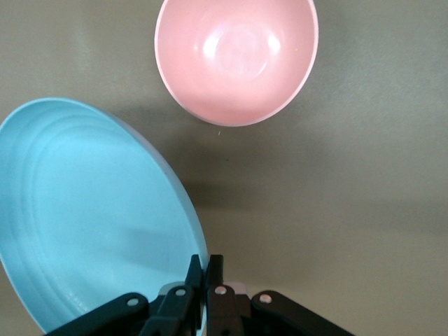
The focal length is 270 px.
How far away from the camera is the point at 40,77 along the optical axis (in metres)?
0.32

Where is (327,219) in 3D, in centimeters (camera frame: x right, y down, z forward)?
(11.1, 5.4, 29.4)

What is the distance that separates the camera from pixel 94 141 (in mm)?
182

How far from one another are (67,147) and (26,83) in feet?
0.69

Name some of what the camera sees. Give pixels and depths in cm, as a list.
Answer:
- small pink bowl [237,59]: 26.9 cm

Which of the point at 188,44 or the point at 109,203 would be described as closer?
the point at 109,203

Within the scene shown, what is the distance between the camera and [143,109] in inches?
12.12

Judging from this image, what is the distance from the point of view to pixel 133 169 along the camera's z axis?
0.18 meters

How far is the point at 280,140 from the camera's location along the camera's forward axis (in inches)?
11.25

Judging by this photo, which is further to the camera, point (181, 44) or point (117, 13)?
point (117, 13)

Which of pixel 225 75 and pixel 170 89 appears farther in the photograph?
pixel 225 75

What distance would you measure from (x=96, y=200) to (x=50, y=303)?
102 mm

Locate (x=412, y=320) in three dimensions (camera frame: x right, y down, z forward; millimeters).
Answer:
(209, 169, 301)

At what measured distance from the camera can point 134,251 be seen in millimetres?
205

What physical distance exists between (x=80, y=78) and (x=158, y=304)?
0.965 feet

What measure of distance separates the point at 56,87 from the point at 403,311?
479 millimetres

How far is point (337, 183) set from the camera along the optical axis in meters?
0.28

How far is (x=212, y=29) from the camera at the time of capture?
261 mm
